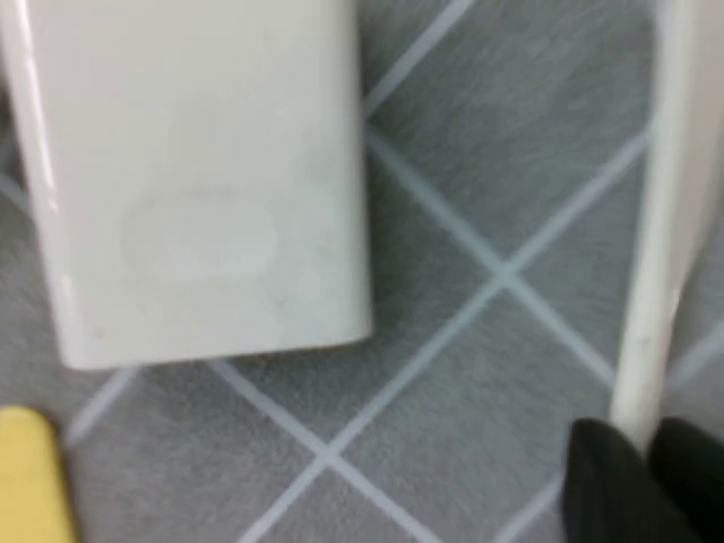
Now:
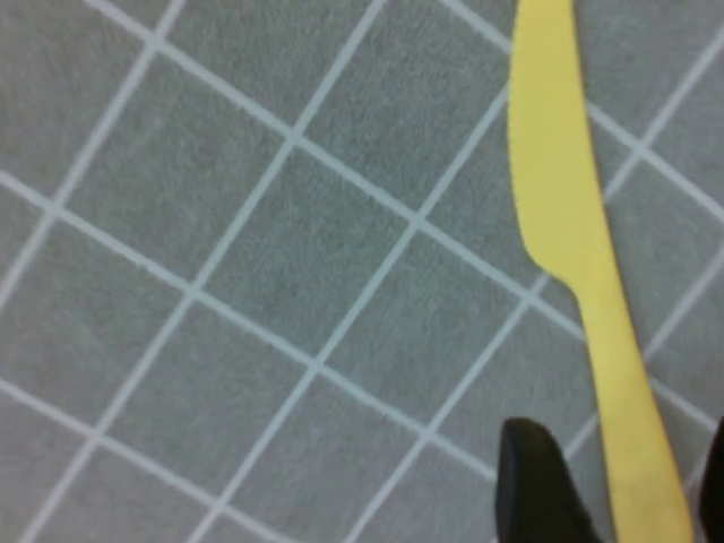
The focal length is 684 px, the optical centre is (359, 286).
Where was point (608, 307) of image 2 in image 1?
out of view
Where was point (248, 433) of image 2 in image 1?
out of view
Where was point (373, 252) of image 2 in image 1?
out of view
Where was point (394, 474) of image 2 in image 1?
out of view
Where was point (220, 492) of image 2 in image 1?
out of view
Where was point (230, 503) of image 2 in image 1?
out of view
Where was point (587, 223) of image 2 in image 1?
out of view
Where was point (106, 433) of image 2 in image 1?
out of view
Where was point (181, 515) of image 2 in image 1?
out of view
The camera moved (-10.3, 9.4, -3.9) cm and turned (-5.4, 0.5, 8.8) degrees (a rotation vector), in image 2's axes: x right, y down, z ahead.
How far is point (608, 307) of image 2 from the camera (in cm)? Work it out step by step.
Same point in image 1: out of view, so can't triangulate
Depth ~ 18.9 cm
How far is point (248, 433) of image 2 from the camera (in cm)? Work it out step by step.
Same point in image 1: out of view, so can't triangulate
Depth ~ 19.0 cm
